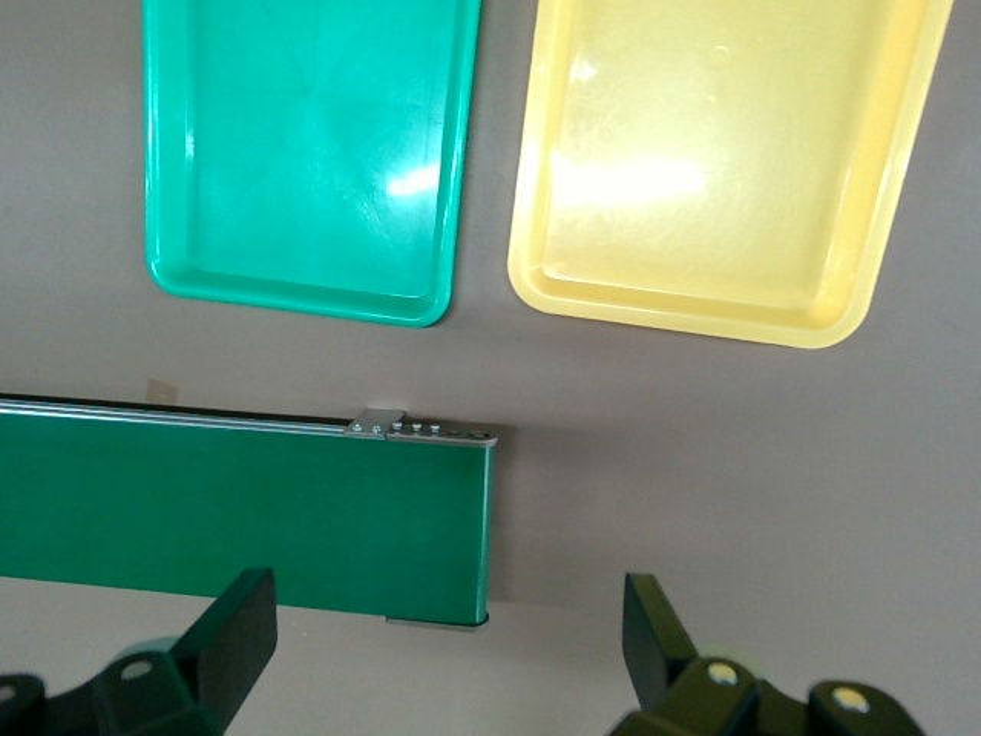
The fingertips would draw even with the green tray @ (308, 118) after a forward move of 33 cm.
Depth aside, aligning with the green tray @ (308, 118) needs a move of 13 cm left and 22 cm up.
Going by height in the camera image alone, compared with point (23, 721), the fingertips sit higher.
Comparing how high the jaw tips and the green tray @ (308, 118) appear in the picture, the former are lower.
